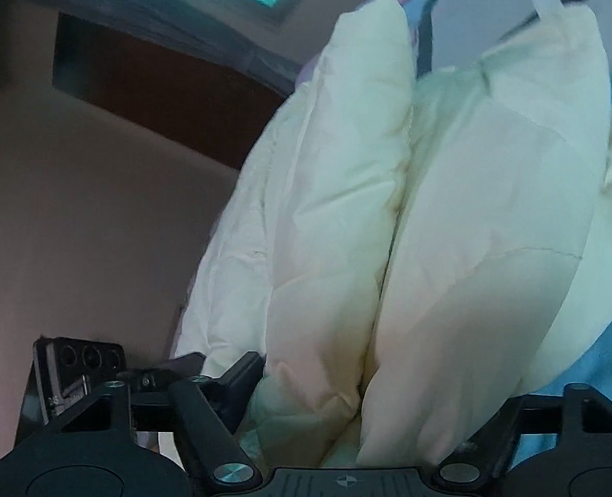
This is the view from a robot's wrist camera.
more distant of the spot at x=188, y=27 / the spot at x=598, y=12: The spot at x=188, y=27
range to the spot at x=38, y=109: 226 cm
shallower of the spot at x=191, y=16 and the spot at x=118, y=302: The spot at x=191, y=16
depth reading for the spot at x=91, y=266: 226 cm
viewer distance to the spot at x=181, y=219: 262 cm
